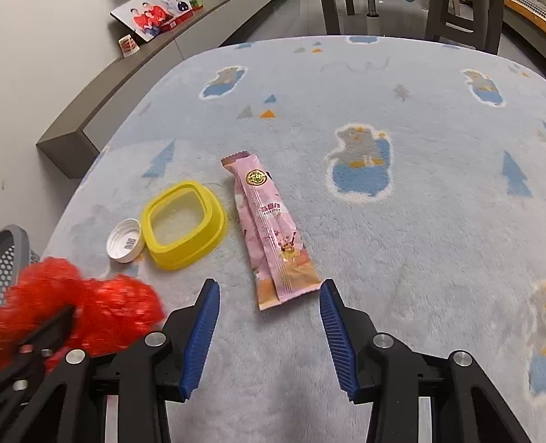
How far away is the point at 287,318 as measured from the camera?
162 mm

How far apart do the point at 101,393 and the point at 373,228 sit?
179mm

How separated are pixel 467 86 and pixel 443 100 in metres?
0.064

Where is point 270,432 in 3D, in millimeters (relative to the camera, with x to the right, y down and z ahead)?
(-1, 122, 125)

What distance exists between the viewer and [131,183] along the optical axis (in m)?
0.268

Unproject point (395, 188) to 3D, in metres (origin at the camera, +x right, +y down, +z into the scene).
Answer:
(0.093, -0.025, 0.194)

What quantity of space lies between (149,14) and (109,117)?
668mm

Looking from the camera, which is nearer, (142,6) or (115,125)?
(115,125)

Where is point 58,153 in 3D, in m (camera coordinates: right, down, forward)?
(-0.694, -0.223, 0.667)

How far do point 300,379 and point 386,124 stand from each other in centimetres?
22.5

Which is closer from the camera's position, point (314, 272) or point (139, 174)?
point (314, 272)

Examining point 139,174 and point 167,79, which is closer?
point 139,174

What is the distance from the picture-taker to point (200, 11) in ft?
3.312

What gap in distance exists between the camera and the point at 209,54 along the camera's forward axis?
0.425 meters

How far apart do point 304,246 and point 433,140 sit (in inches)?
6.28

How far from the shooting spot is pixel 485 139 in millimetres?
198

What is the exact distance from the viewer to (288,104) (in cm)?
27.7

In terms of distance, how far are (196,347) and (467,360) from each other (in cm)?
8.8

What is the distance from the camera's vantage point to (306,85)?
0.292 meters

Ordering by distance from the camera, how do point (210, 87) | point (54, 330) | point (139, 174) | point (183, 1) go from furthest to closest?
point (183, 1) > point (210, 87) > point (139, 174) > point (54, 330)

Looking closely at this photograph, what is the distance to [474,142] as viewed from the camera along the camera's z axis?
0.199 metres

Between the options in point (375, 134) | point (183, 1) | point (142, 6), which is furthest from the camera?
point (183, 1)

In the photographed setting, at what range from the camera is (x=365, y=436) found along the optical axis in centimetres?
11.2
